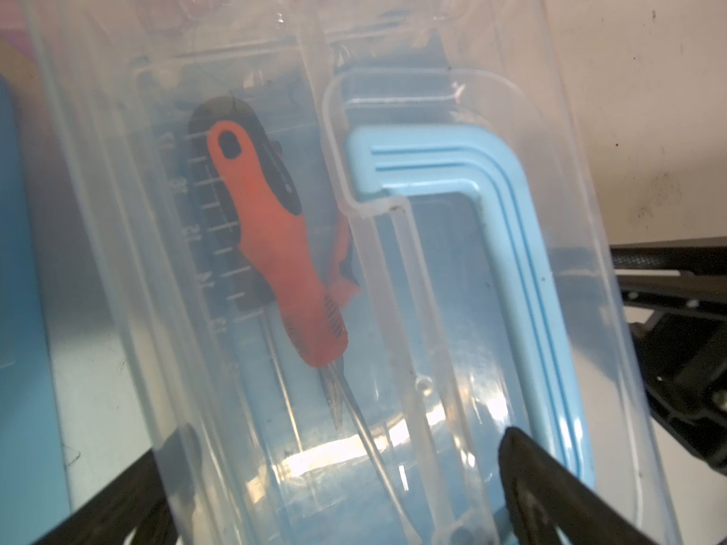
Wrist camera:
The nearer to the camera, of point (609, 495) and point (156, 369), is point (156, 369).
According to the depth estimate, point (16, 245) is 15.1cm from the camera.
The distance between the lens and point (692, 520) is 28.1cm.
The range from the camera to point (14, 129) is 15.5cm.
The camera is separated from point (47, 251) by 15.9cm.
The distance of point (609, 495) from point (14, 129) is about 46.7cm.
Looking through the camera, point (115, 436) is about 16.6cm away.
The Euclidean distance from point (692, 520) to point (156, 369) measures 44.4cm.
